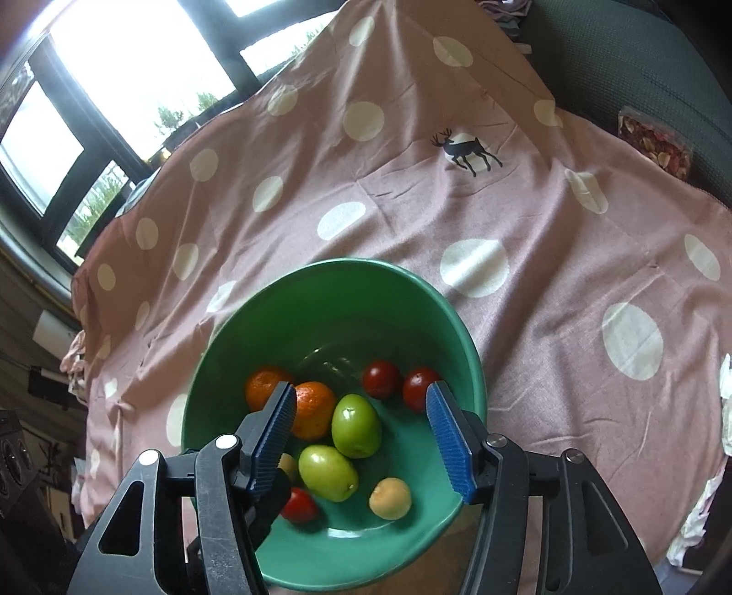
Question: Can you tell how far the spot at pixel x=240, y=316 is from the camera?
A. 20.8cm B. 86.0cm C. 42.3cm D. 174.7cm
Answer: A.

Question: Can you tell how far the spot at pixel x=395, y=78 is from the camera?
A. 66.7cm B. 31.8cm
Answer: B.

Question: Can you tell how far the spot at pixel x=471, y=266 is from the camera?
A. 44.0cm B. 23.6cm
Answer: B.

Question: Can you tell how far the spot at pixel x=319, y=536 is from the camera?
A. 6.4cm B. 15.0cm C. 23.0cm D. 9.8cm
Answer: B.

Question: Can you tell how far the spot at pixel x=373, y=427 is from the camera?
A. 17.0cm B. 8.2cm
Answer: A.

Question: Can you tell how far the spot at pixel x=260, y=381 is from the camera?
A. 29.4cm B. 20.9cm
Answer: B.

